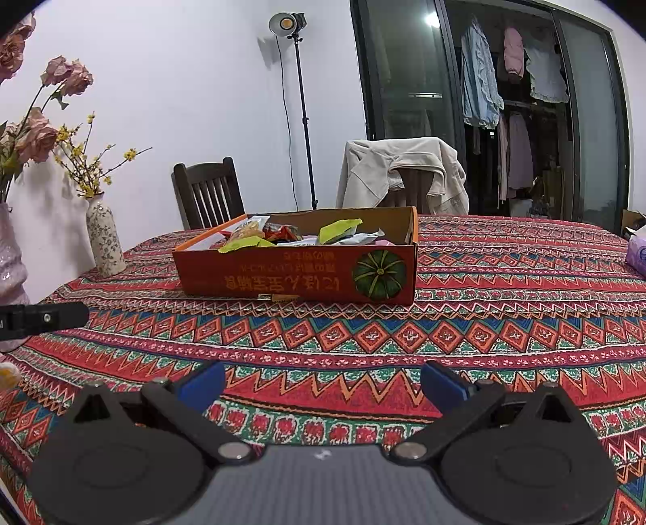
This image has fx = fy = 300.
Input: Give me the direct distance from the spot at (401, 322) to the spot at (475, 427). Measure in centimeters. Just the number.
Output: 23.8
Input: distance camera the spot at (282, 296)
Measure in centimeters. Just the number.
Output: 36.9
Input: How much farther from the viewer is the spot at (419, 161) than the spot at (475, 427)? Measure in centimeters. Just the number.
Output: 107.3
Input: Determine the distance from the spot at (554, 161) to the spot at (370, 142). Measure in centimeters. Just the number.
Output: 332.3
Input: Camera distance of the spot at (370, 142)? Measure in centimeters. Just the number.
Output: 118.5
